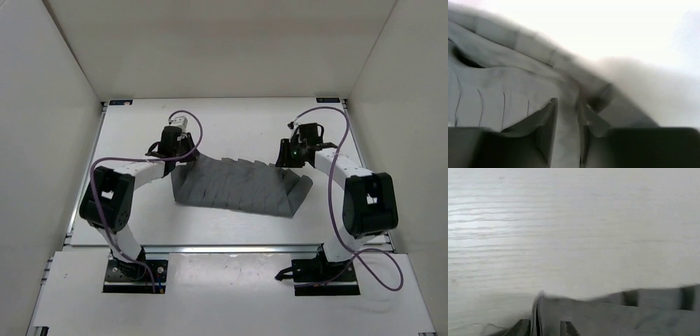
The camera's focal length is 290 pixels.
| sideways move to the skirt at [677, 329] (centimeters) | 10.7 to the right |
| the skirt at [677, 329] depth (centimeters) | 23.6 |
